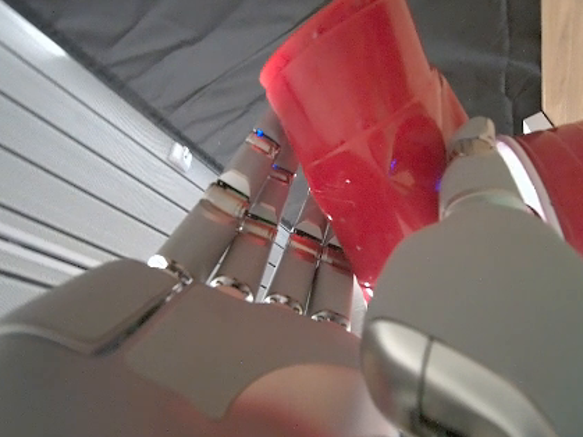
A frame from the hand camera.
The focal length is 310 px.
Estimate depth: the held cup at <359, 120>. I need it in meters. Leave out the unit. 0.097
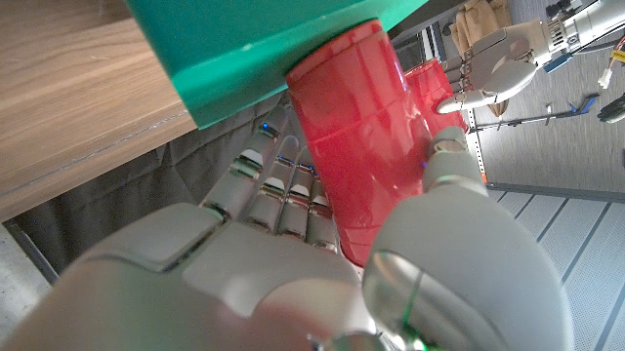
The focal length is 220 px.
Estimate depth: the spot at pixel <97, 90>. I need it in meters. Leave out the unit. 0.204
